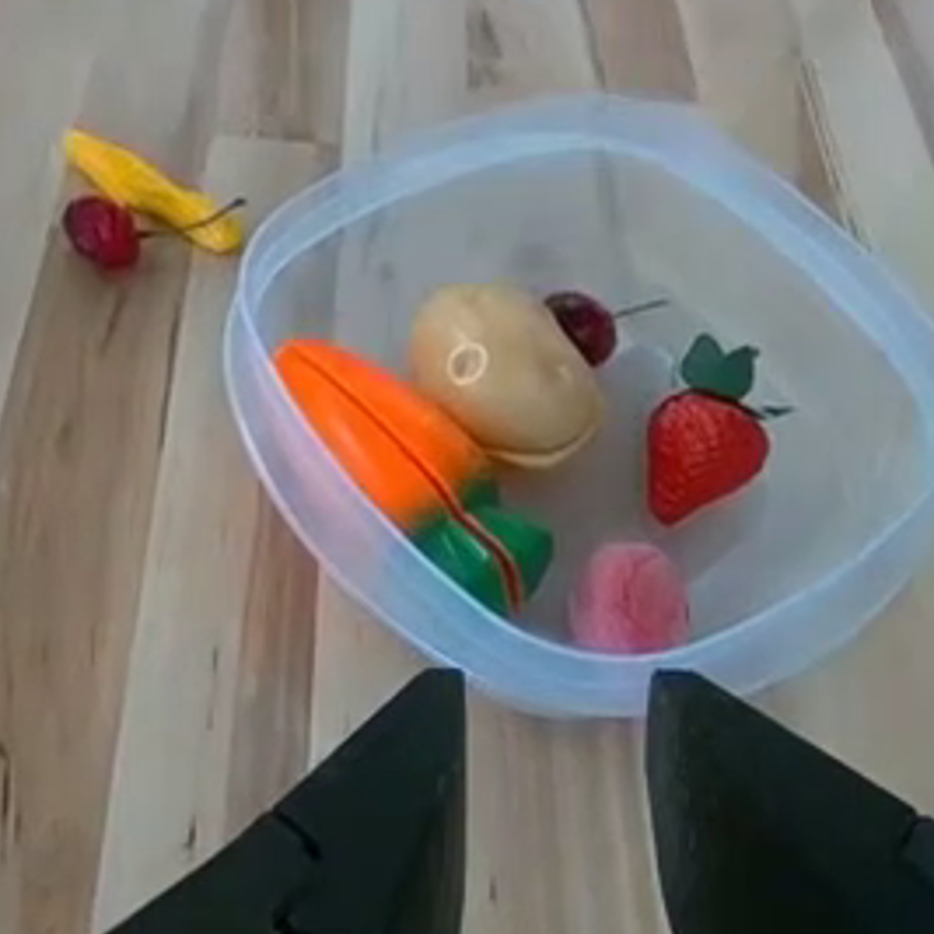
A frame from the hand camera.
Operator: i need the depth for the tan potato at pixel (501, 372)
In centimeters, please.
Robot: 28.4 centimeters
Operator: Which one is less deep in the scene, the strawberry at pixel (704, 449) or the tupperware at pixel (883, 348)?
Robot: the strawberry
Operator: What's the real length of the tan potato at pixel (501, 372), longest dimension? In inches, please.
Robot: 2.3 inches
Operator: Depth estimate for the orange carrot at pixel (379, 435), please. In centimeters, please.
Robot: 26.9 centimeters
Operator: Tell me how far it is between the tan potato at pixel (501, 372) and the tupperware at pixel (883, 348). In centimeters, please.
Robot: 13.7 centimeters
